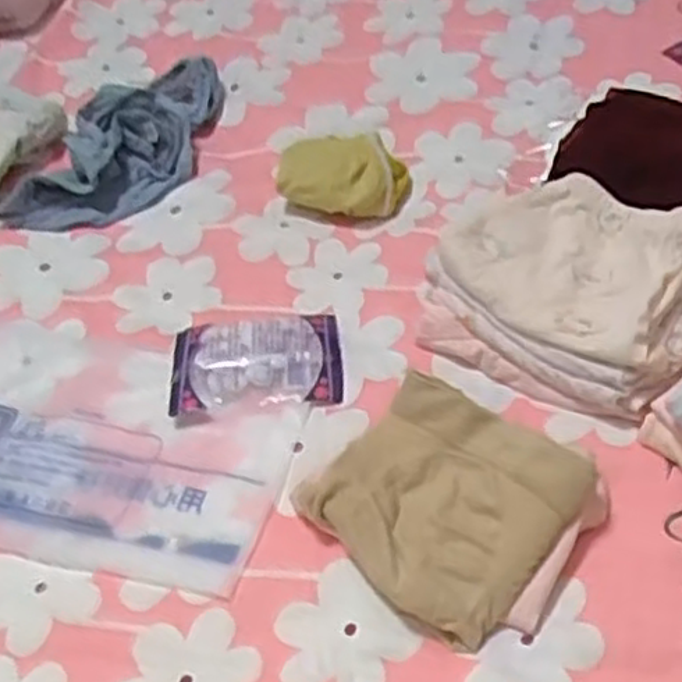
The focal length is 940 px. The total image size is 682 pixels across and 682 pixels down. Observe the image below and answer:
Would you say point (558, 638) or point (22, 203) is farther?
point (22, 203)

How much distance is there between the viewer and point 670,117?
2.180 ft

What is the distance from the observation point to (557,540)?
501mm

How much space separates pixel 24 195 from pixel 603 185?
0.439 metres

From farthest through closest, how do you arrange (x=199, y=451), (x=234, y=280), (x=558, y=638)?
1. (x=234, y=280)
2. (x=199, y=451)
3. (x=558, y=638)

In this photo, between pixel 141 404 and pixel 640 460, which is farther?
pixel 141 404

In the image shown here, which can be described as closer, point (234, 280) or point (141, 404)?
point (141, 404)

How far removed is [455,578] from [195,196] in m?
0.392

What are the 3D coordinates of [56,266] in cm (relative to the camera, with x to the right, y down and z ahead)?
(-21.2, -5.5, 73.3)

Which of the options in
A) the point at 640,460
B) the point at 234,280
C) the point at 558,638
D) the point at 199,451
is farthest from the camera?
the point at 234,280

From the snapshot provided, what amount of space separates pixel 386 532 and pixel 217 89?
0.451 meters

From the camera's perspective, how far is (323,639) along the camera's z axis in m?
0.505

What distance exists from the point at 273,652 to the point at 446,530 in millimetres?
114

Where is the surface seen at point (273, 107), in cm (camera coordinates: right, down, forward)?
(-5.5, -19.3, 79.9)

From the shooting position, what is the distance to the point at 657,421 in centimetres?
53.4

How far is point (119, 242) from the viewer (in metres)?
0.741

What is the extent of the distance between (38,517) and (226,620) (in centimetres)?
14.0

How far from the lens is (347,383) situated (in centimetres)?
61.8

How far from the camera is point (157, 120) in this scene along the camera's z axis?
0.776 m

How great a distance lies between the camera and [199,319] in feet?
2.197

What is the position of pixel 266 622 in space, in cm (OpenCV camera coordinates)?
(-4.1, 15.5, 51.8)

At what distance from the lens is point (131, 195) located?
2.502ft

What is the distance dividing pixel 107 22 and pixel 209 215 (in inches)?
11.25
